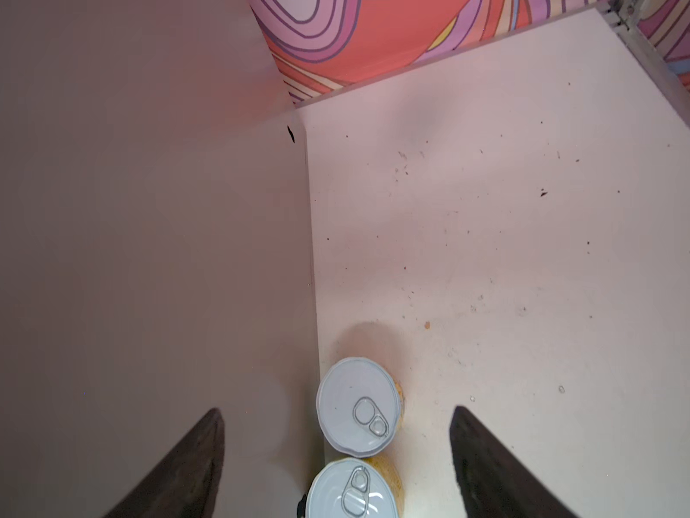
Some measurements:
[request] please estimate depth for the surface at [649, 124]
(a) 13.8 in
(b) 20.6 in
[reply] a
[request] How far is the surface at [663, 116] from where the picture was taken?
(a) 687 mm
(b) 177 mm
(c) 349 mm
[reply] c
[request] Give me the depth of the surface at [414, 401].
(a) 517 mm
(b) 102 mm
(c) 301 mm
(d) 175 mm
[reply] c
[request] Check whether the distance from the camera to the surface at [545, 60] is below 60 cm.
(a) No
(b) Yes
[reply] b
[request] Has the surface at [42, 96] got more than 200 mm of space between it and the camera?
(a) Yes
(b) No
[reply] b
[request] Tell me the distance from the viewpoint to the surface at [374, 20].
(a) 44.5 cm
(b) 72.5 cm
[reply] a
